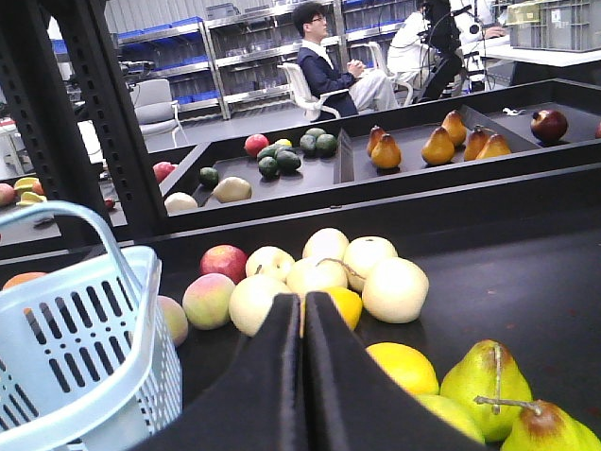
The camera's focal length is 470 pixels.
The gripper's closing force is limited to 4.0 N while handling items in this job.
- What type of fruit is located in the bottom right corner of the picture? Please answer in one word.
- Pear
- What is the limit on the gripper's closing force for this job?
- 4.0 N
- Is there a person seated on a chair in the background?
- Yes, there is.
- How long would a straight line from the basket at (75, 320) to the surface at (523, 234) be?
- 65.0 cm
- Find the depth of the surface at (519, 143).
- 103.4 cm
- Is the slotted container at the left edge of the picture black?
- No, it is white.
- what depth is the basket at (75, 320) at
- 52.3 cm
